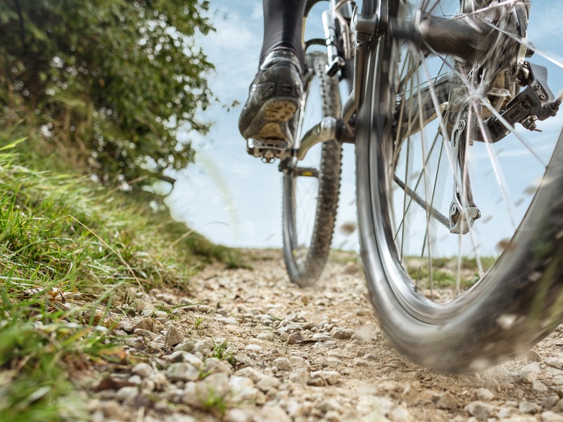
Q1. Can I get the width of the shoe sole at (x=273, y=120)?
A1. 95 mm

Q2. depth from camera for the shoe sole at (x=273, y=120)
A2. 994 mm

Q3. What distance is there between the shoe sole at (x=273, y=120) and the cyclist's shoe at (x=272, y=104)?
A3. 60 mm

